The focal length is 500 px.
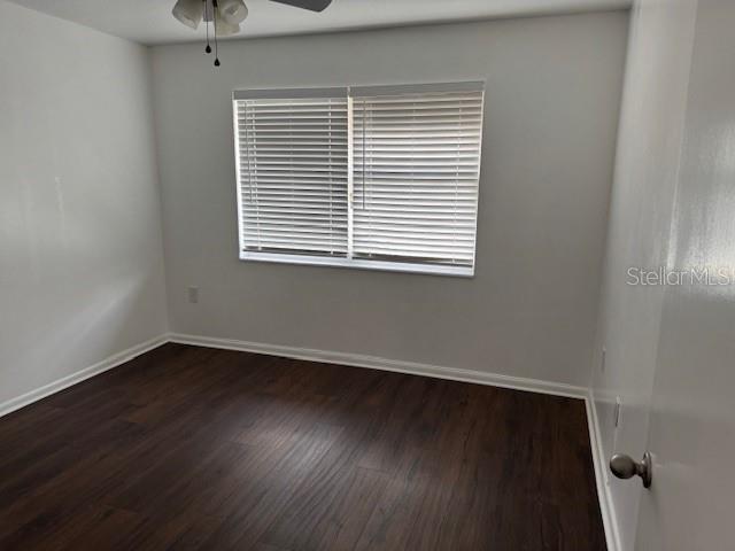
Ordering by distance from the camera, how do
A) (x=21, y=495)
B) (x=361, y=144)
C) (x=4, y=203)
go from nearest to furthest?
(x=21, y=495) → (x=4, y=203) → (x=361, y=144)

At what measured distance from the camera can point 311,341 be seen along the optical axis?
376 centimetres

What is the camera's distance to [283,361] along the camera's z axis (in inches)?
148

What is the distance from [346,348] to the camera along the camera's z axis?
3.69 meters

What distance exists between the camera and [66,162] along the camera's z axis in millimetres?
3141

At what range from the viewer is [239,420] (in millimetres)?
2873

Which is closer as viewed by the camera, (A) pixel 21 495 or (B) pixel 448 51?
(A) pixel 21 495

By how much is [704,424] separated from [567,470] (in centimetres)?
199

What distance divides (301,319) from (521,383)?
1.64m

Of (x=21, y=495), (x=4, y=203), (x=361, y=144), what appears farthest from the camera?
(x=361, y=144)

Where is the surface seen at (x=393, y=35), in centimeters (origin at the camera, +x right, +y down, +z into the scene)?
(16, -153, 314)

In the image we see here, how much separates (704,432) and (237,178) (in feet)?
11.4

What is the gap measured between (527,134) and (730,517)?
278 cm

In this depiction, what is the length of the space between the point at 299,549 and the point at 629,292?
5.31 ft

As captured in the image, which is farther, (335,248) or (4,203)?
(335,248)

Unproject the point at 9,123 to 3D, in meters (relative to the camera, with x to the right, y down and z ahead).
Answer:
(-2.01, -0.85, 2.78)

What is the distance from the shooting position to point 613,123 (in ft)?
9.38

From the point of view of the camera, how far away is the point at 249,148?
3.65 metres

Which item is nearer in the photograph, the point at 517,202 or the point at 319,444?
the point at 319,444

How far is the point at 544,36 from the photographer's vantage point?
9.47 ft

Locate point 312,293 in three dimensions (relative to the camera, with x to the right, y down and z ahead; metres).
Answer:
(-0.41, 0.13, 3.68)

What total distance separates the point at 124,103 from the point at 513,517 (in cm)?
356

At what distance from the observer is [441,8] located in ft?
9.05
